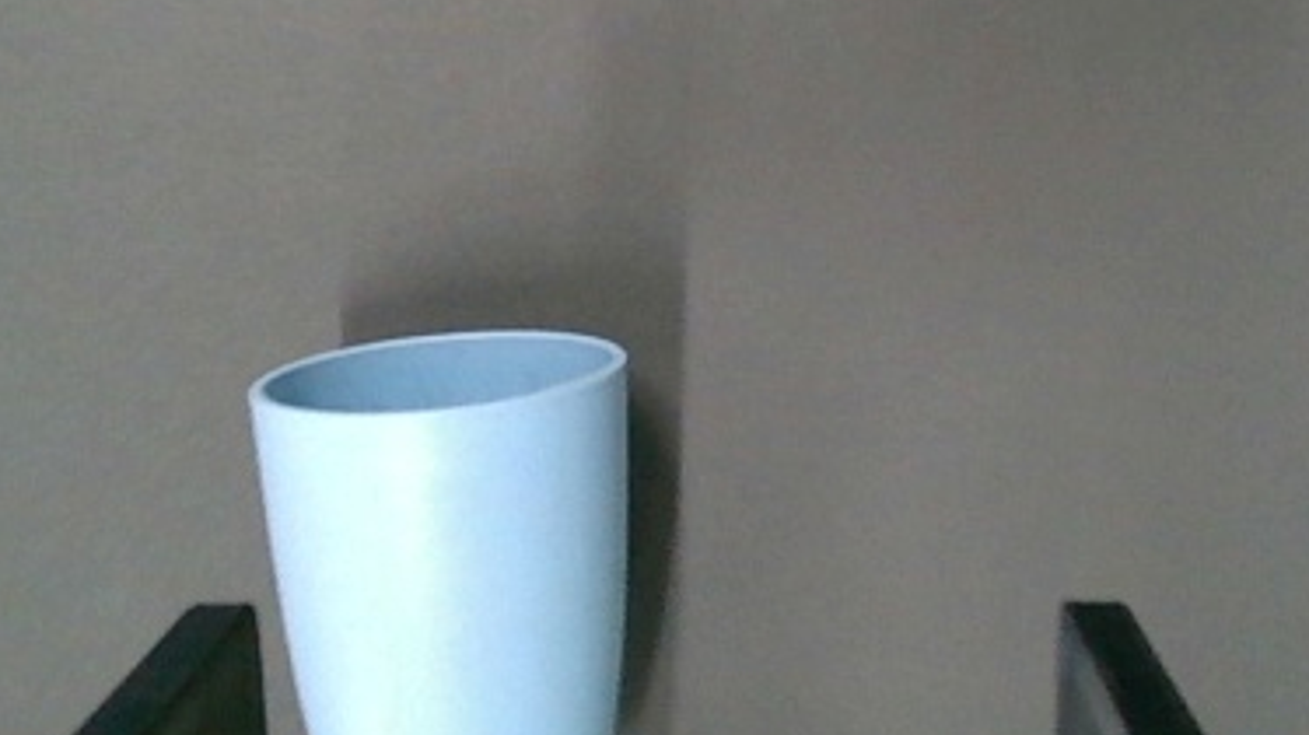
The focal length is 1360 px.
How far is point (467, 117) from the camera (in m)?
0.34
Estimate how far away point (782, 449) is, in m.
0.34
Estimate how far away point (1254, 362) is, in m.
0.36
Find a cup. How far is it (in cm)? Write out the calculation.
Pixel: (446, 628)
Edges: (288, 637), (626, 607)
Span in pixels = sqrt((626 - 288)^2 + (637 - 607)^2) = 339 px
True span ≈ 6.7 cm
Depth = focal length * true span / span in pixels = 1360 * 6.7 / 339 = 26.9 cm
